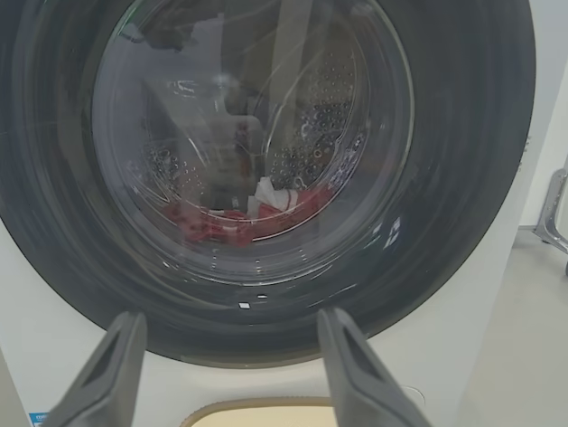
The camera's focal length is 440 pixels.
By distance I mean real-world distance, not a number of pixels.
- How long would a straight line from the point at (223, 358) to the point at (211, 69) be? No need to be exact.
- 27 centimeters.
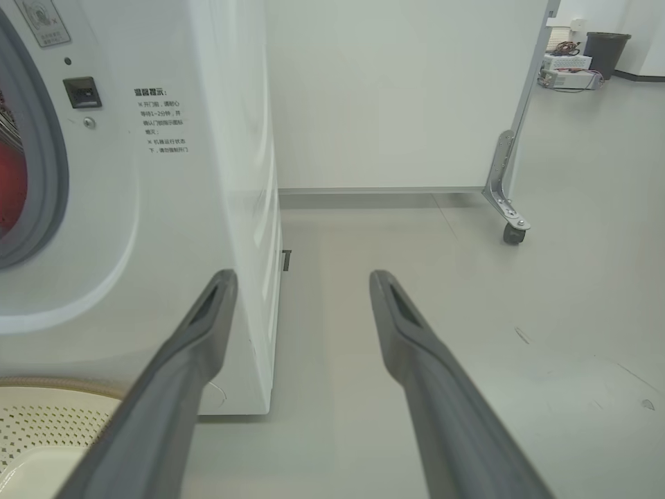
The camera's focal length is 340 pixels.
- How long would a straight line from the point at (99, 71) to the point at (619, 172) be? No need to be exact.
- 146 centimeters.
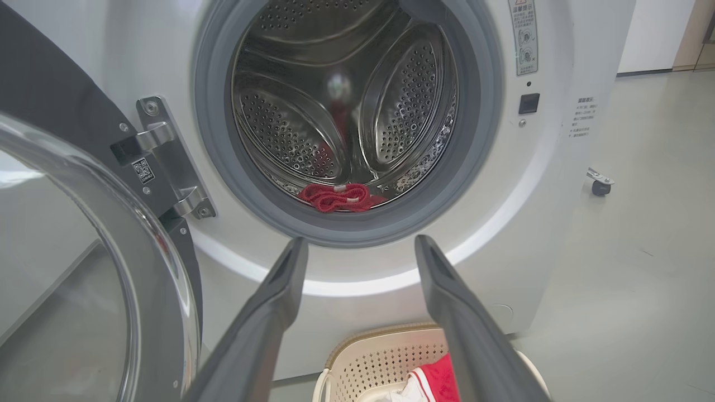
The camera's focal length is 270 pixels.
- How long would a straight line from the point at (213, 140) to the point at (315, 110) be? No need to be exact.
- 36 centimeters.
